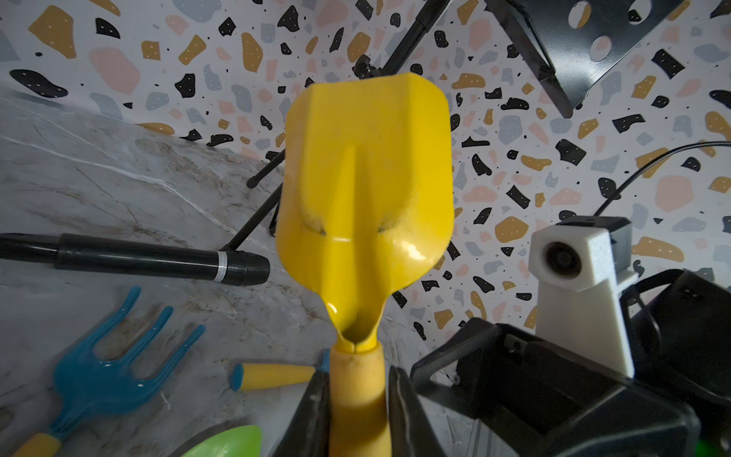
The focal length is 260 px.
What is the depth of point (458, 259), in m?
0.651
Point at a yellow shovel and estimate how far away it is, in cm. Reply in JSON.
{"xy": [364, 226], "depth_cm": 7.3}
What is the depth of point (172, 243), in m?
0.328
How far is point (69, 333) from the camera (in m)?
0.214
